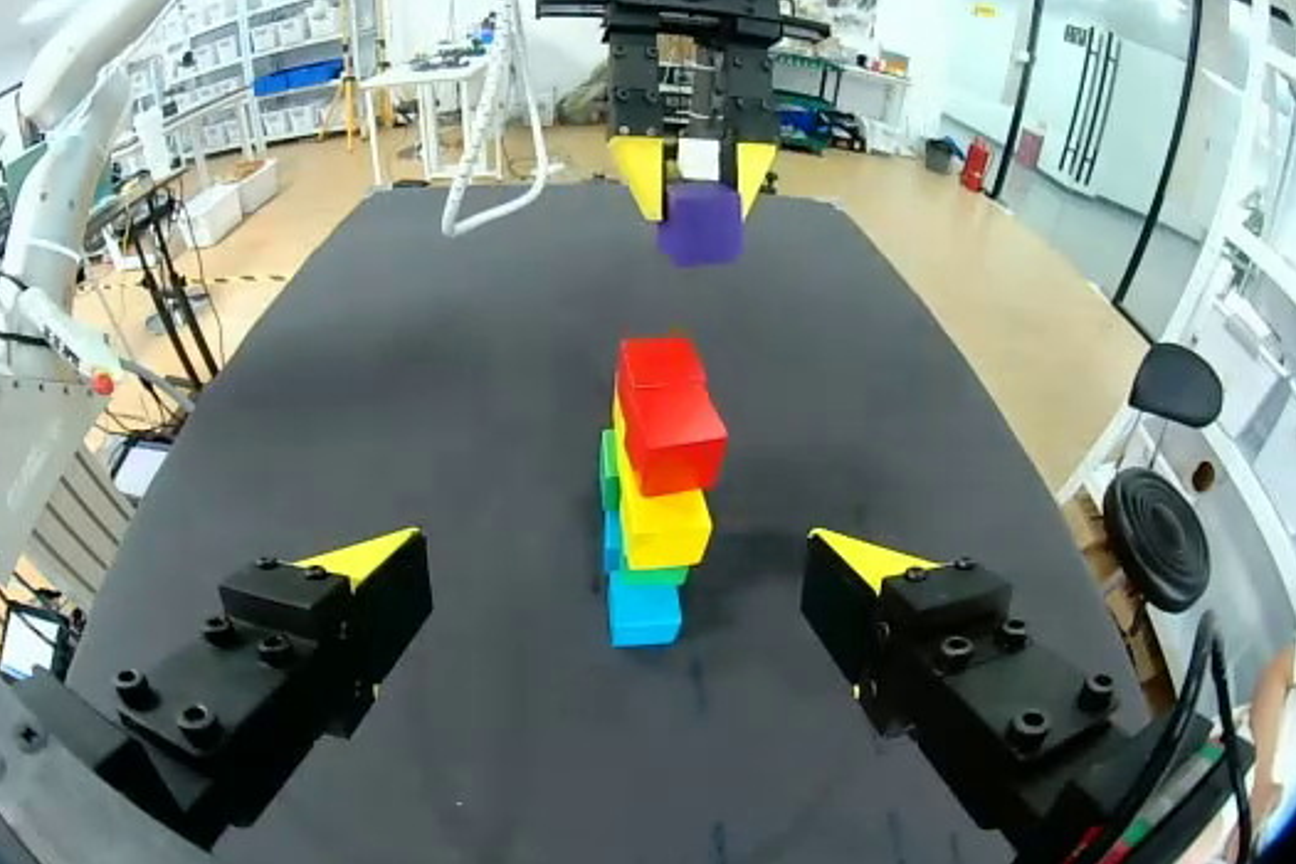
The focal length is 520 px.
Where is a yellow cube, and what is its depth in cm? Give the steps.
Position in the image: (665, 527)
Edge pixels: (619, 501), (703, 496)
Apparent size = sqrt((703 - 619)^2 + (501 - 496)^2) = 84 px
True size ≈ 3.3 cm
Distance = focal length * true size / apparent size = 520 * 3.3 / 84 = 20.4 cm
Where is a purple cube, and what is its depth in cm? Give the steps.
Position in the image: (699, 230)
Edge pixels: (699, 183), (699, 265)
Apparent size = 265 - 183 = 82 px
True size ≈ 3.5 cm
Distance = focal length * true size / apparent size = 520 * 3.5 / 82 = 22.2 cm
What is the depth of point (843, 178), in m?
3.271
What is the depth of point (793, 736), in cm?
18.8
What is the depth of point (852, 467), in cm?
32.6
